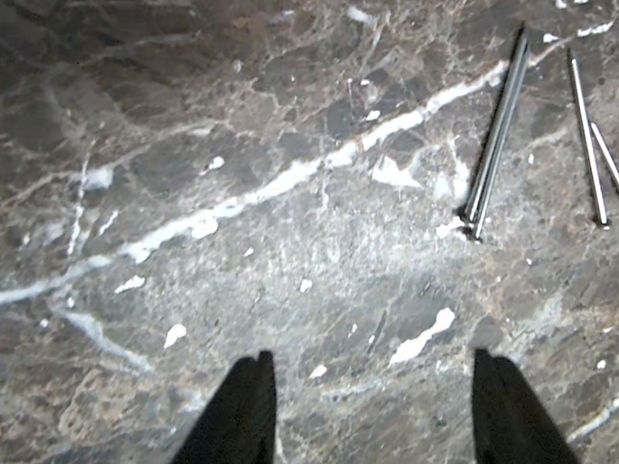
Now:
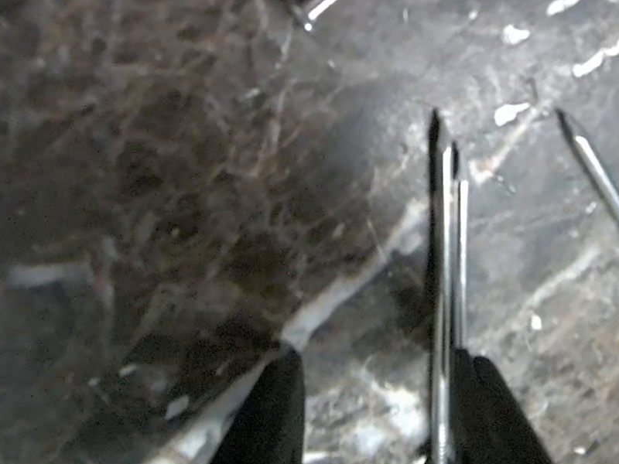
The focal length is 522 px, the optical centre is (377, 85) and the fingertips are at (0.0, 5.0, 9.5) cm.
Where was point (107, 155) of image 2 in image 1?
out of view
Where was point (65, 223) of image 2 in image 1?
out of view
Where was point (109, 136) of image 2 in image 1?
out of view
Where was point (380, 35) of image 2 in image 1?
out of view
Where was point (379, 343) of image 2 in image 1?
[464, 129]
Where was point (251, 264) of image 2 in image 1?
[432, 56]
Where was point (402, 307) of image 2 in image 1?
[480, 115]
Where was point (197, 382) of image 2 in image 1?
[386, 106]
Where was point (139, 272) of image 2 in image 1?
[392, 35]
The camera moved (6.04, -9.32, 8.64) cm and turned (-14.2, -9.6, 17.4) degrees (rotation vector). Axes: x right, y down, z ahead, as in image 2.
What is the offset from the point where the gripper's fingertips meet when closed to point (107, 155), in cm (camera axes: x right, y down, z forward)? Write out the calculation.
Match in image 1: out of view, so can't triangulate
Depth ≈ 7.7 cm
Right of the camera = (x - centre x) · depth / focal length = (107 - 377) · 7.7 / 522 = -4.0 cm
Down from the camera = (y - centre y) · depth / focal length = (155 - 85) · 7.7 / 522 = 1.0 cm
From the fingertips = (right, down, depth) - fingertips = (-4.0, 1.0, 7.7) - (0.0, 5.0, 9.5) = (-4.0, -4.0, -1.8) cm
Would closing now pinch that exact spot? no
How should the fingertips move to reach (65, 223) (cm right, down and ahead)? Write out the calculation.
Match in image 1: out of view, so can't triangulate
Depth ≈ 7.8 cm
Right of the camera ≈ -4.7 cm
Down from the camera ≈ 1.9 cm
From the fingertips = (right, down, depth) - fingertips = (-4.7, 1.9, 7.8) - (0.0, 5.0, 9.5) = (-4.7, -3.1, -1.7) cm
Would closing now pinch that exact spot? no
